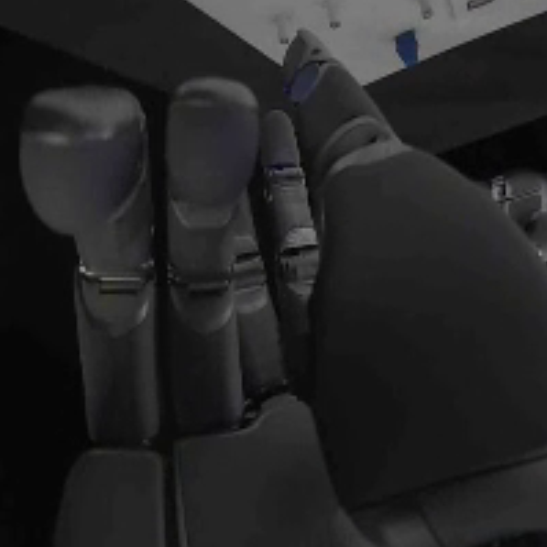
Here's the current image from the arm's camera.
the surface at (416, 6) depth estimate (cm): 24.8
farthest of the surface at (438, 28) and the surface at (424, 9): surface at (438, 28)
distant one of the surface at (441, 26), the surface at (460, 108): surface at (460, 108)
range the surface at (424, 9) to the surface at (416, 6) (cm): 2.2
